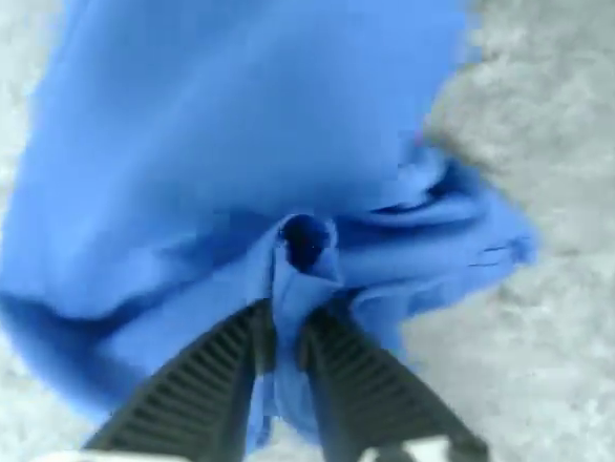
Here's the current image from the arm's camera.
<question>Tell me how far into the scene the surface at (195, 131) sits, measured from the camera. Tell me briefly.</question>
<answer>About 15.7 centimetres from the camera.</answer>
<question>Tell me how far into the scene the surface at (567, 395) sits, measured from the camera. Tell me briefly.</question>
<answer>About 19.7 centimetres from the camera.</answer>
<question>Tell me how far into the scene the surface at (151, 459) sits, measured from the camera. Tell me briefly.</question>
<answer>About 7.6 centimetres from the camera.</answer>
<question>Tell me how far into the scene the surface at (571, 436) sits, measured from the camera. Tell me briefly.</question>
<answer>About 20.2 centimetres from the camera.</answer>
